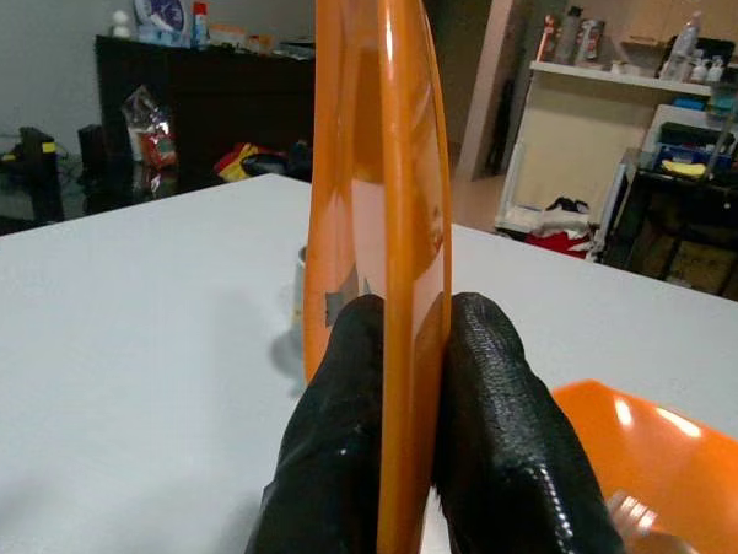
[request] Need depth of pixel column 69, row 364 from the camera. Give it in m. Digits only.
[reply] 0.359
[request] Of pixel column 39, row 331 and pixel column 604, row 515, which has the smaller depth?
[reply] pixel column 604, row 515
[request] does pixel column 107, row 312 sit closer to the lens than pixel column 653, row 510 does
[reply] no
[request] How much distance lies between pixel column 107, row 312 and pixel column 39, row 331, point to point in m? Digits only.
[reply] 0.050
